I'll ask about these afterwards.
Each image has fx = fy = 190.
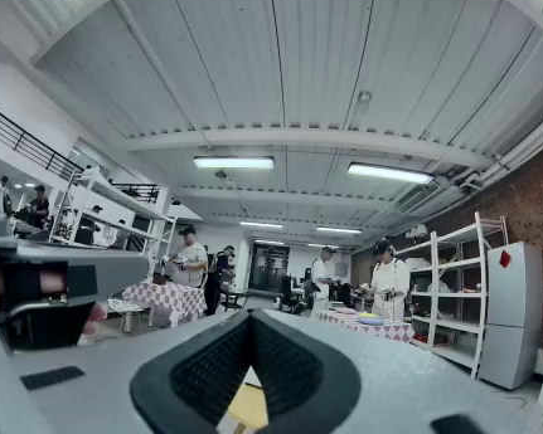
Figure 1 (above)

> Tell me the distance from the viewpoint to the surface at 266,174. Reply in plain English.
3.74 meters, roughly.
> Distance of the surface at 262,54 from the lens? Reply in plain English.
1.49 meters.
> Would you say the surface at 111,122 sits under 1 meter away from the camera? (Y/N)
N
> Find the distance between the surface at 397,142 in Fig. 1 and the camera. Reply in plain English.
The camera is 2.24 meters from the surface at 397,142 in Fig. 1.
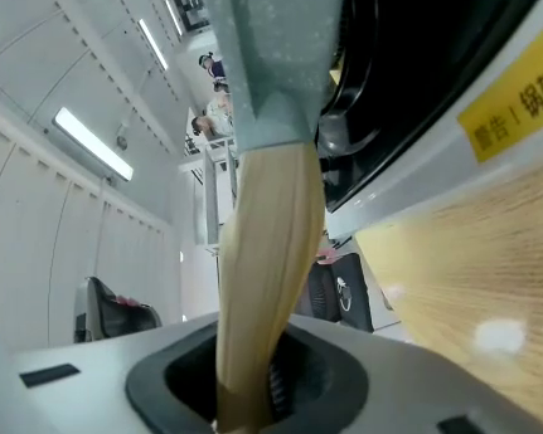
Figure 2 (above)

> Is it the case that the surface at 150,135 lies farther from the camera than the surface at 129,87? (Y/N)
Y
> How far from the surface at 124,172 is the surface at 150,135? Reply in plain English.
roughly 1.89 meters
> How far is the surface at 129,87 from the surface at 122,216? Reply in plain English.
roughly 2.31 meters
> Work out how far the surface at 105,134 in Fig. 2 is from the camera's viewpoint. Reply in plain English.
I'd estimate 2.05 meters.
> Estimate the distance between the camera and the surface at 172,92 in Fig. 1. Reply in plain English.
Roughly 1.90 meters.
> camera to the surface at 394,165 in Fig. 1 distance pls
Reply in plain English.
I'd estimate 2.87 meters.
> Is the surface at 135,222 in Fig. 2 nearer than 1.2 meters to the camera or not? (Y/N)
N
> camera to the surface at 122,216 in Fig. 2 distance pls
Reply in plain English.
Approximately 2.34 meters.
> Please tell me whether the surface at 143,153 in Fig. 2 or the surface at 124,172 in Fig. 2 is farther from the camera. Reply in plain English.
That's the surface at 143,153 in Fig. 2.
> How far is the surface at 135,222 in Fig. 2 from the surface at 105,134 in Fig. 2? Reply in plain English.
Looks like 1.45 meters.
